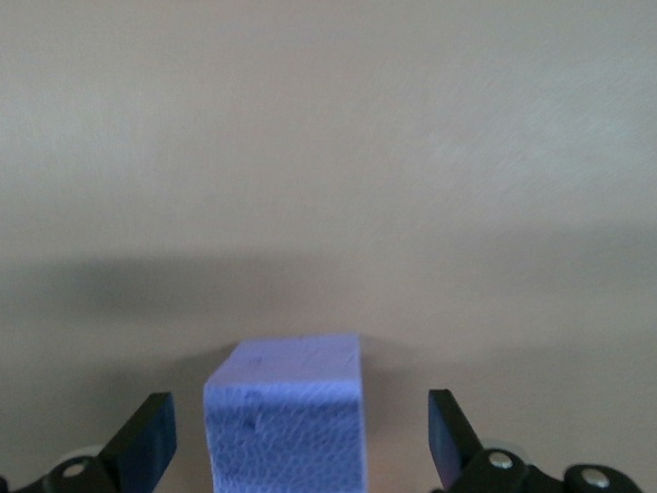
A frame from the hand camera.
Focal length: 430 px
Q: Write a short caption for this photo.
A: Foam block between gripper fingers
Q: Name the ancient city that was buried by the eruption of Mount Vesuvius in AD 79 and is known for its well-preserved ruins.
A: Pompeii was buried by the eruption of Mount Vesuvius in AD 79.
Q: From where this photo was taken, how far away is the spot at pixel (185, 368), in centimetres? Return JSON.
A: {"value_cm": 23}
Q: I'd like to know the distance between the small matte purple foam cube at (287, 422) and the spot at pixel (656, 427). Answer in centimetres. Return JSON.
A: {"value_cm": 19}
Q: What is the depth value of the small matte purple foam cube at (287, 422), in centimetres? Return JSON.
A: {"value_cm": 16}
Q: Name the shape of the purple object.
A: A rectangular block
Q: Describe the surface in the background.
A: A plain, smooth greyish-beige surface
